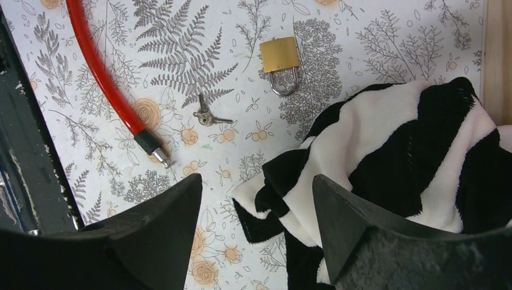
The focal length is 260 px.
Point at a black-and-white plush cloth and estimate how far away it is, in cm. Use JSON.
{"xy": [407, 143], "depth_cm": 18.3}
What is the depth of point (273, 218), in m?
0.256
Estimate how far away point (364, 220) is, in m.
0.081
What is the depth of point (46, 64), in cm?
29.7
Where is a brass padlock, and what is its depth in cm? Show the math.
Pixel: (279, 57)
Opposite edges: (276, 39), (287, 95)
Span in pixels = √((287 - 276)² + (95 - 39)²) = 57 px
Physical span ≈ 5.7 cm
Depth = focal length · physical span / span in pixels = 260 · 5.7 / 57 = 26.0 cm
